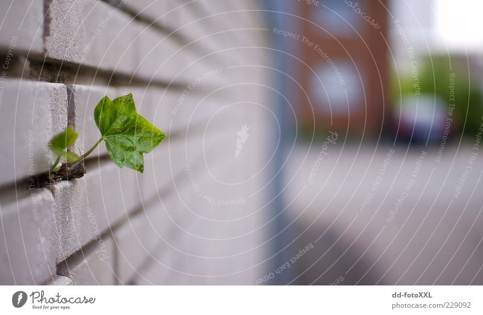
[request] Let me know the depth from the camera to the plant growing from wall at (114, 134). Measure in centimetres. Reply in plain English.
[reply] The depth of the plant growing from wall at (114, 134) is 36.4 cm.
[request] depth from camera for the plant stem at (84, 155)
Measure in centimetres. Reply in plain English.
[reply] The range from the camera to the plant stem at (84, 155) is 37.4 cm.
